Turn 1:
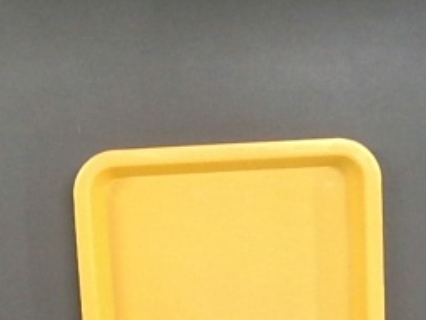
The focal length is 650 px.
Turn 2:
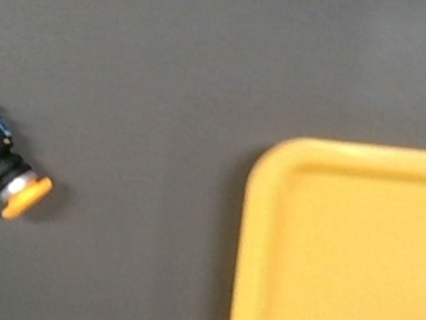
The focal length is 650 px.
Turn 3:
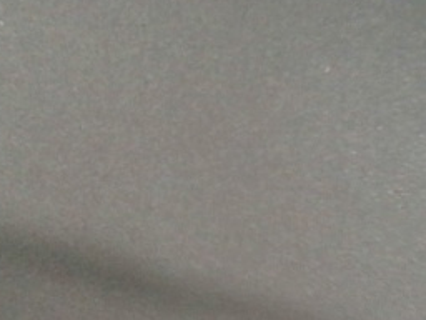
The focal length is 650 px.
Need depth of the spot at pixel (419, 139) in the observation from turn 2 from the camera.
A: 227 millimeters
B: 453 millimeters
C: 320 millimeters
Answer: B: 453 millimeters
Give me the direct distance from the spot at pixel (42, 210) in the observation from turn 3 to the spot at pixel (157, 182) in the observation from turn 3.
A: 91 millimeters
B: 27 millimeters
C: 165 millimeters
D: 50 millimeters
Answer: B: 27 millimeters
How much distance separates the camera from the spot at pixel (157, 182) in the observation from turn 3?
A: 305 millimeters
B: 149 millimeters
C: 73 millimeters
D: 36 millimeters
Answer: B: 149 millimeters
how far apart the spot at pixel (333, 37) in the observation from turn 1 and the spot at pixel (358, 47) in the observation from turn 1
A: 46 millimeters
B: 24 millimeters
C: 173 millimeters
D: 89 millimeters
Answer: B: 24 millimeters
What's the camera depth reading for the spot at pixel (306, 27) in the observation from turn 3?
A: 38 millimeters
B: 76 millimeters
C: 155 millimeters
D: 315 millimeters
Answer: C: 155 millimeters
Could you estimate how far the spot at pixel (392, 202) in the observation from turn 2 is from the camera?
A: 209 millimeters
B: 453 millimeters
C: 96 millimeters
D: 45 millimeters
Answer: B: 453 millimeters
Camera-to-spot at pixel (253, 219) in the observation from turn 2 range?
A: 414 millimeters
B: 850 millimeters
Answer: A: 414 millimeters
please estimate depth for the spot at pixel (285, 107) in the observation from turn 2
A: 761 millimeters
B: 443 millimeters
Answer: B: 443 millimeters
